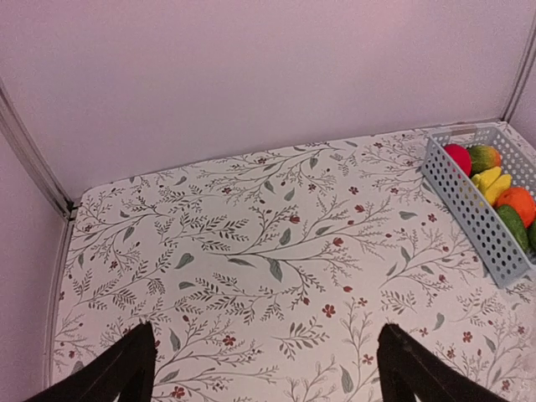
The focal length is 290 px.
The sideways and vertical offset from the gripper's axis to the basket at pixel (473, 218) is 32.0 cm right and 9.7 cm down.
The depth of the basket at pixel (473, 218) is 36.1 cm.
